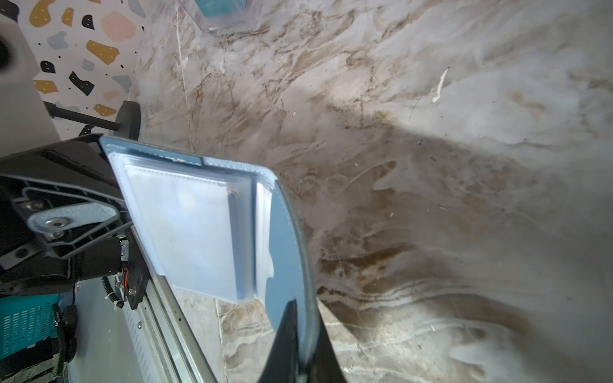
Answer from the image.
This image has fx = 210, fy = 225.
How far apart, point to point, are the spot at pixel (x=360, y=43) and the spot at pixel (x=81, y=169) in centimetres? About 20.7 centimetres
Find the distance between the spot at pixel (x=170, y=352) and the camera. Measure in centimetres. About 28.5 centimetres
Which is at a greater distance from the camera, the spot at pixel (x=417, y=297) or the spot at pixel (x=298, y=126)? The spot at pixel (x=298, y=126)
What's the camera's distance to the spot at pixel (x=360, y=43) in centimetres? About 15.9 centimetres
Which of these two is further from the camera: the spot at pixel (x=325, y=229), the spot at pixel (x=464, y=118)? The spot at pixel (x=325, y=229)
